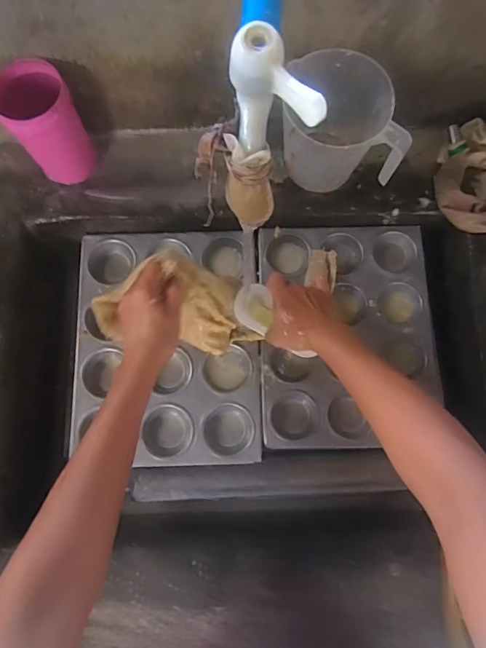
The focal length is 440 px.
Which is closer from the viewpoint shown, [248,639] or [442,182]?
[248,639]

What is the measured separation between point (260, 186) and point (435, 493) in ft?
0.879

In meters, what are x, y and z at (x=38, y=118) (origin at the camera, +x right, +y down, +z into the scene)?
(-0.241, -0.243, 0.516)

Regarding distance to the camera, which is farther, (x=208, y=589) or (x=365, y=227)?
(x=365, y=227)

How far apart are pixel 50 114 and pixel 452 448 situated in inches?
21.80

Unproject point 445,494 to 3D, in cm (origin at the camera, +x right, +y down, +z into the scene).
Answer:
(15.3, 12.9, 32.9)

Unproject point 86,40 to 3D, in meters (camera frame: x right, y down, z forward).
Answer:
(-0.177, -0.321, 0.494)

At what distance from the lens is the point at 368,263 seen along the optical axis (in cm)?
64.0

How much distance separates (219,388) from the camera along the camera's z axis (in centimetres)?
61.9

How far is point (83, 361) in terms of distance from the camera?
2.022ft

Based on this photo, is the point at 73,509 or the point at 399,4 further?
the point at 399,4

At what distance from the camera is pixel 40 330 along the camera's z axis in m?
0.650

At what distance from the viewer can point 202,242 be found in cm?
65.8

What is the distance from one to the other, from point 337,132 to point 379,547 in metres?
0.544

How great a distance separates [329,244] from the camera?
0.653m

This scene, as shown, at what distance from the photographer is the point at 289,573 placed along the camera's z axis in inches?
20.57

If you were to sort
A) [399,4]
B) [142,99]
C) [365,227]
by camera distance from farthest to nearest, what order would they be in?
1. [365,227]
2. [142,99]
3. [399,4]

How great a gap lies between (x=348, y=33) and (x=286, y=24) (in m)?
0.071

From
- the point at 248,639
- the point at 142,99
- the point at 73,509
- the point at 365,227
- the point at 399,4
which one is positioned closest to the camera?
the point at 73,509

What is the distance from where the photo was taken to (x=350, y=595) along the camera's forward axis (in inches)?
20.63

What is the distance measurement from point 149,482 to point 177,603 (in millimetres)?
167

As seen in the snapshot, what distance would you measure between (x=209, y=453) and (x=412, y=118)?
1.805 ft

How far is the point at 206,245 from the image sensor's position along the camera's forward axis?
657 mm
